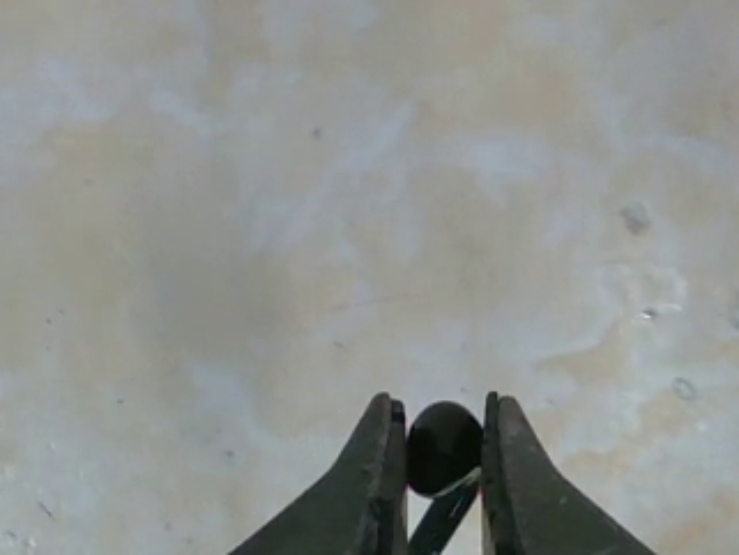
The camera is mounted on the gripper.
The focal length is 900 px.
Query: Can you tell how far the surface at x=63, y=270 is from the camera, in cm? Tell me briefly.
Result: Around 21.7 cm.
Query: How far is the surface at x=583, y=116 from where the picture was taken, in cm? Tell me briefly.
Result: I'd estimate 22.2 cm.
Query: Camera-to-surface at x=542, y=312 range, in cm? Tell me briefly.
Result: It's roughly 22.6 cm from the lens.
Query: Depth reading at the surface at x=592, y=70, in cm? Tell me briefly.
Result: The surface at x=592, y=70 sits about 22.2 cm away.
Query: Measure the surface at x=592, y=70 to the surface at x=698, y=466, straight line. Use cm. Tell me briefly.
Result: Just about 10.7 cm.
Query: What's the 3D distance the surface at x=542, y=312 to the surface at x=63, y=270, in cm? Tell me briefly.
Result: 11.6 cm
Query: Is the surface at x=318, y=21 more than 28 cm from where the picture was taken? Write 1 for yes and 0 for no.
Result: 0
